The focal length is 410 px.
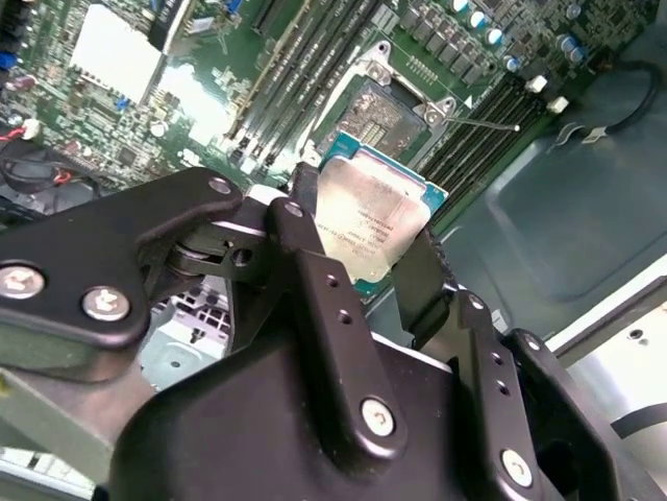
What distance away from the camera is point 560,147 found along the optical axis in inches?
10.31

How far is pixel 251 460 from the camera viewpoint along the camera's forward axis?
5.7 cm

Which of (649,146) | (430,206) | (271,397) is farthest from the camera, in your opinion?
(649,146)

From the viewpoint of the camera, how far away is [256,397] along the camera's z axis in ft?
0.216

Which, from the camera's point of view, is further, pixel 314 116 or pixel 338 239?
pixel 314 116

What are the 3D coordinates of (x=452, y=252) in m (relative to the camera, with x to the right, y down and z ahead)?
(0.087, 0.003, 0.297)

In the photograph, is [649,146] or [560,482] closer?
[560,482]

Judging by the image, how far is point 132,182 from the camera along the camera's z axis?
0.303 m

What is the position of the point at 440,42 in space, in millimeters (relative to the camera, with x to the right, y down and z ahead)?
(65, -122, 245)

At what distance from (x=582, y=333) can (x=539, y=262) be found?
0.179 feet

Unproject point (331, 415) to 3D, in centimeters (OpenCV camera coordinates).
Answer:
(0.0, 2.6, 6.4)

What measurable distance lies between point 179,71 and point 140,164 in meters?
0.075

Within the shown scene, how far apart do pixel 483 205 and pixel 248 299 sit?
230 millimetres

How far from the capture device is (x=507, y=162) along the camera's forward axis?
0.289 metres

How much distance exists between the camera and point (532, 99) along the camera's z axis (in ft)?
0.861

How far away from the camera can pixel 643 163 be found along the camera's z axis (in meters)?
0.195

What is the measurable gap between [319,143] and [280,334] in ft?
0.719

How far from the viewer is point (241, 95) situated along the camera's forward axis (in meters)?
0.270

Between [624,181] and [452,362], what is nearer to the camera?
[452,362]

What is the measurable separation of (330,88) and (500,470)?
24.4 cm

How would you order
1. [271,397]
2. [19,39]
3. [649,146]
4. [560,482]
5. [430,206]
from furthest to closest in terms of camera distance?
[19,39], [649,146], [430,206], [560,482], [271,397]

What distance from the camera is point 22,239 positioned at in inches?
2.61

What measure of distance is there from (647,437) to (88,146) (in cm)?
46.2
